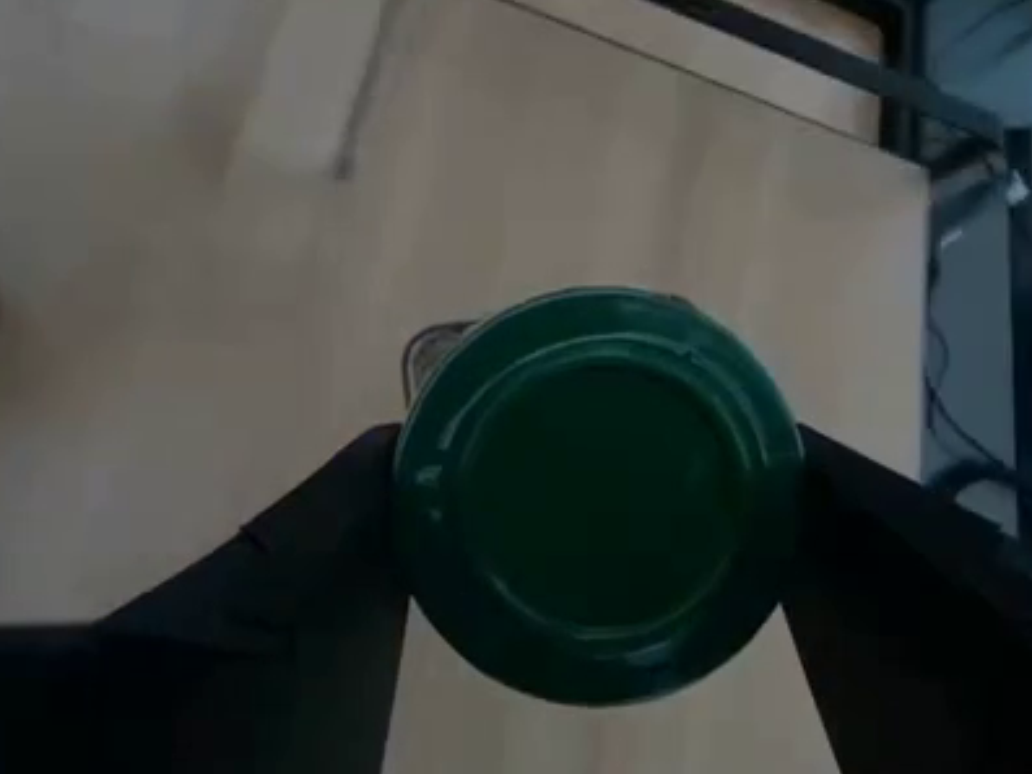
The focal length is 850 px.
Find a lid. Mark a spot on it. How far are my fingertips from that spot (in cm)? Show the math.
Where the fingertips would meet: pixel (595, 462), depth ≈ 10.9 cm
Lid: pixel (599, 458), depth ≈ 8.7 cm
Ahead = object depth - fingertip depth = 8.7 - 10.9 = -2.2 cm
Right of the fingertips ≈ -0.2 cm
Down from the fingertips ≈ -0.4 cm
Straight-line distance = sqrt(ahead^2 + right^2 + down^2) = sqrt((-2.2)^2 + (-0.2)^2 + (-0.4)^2) = 2.2 cm
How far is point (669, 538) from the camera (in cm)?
8.8
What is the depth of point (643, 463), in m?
0.09
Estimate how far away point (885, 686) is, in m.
0.07
